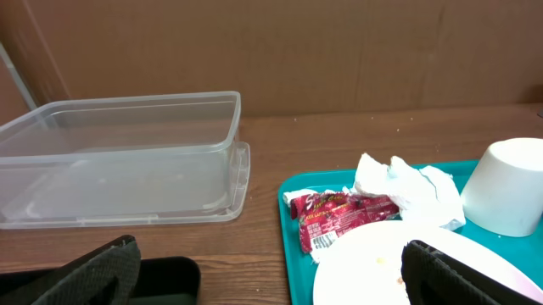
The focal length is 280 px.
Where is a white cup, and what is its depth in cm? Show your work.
Pixel: (502, 193)
Edges: (501, 141), (501, 234)
Size in pixels = 234 − 141 = 93 px
True size ≈ 10.1 cm
Distance from the camera = focal length × true size / size in pixels = 280 × 10.1 / 93 = 30.4 cm
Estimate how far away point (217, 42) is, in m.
0.55
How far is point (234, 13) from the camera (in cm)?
51.7
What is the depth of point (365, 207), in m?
0.30
